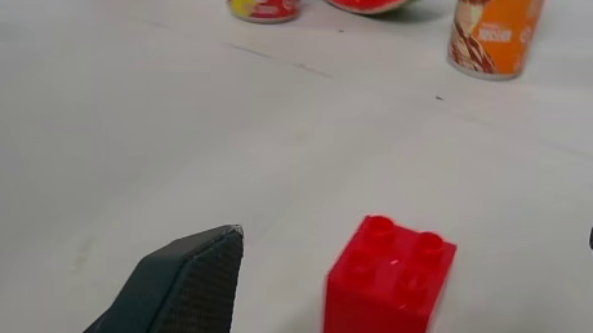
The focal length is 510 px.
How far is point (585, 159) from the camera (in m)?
0.275
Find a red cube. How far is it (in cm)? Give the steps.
Pixel: (391, 301)
Opposite edges: (326, 279), (432, 316)
Size in pixels = sqrt((432 - 326)^2 + (316 - 279)^2) = 112 px
True size ≈ 3.0 cm
Depth = focal length * true size / size in pixels = 510 * 3.0 / 112 = 13.7 cm
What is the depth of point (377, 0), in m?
0.397
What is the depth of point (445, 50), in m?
0.374
